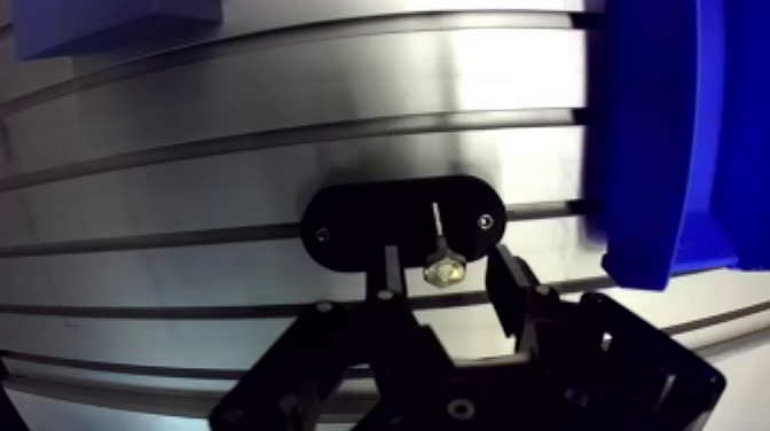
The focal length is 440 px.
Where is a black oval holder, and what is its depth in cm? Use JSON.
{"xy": [354, 218], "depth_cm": 21.7}
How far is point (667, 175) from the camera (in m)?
0.151
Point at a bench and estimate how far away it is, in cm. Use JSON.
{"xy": [343, 149], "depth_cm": 21.6}
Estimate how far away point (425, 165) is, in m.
0.217
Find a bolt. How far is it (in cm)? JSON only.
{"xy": [444, 274], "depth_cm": 18.0}
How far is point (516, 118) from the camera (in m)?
0.213
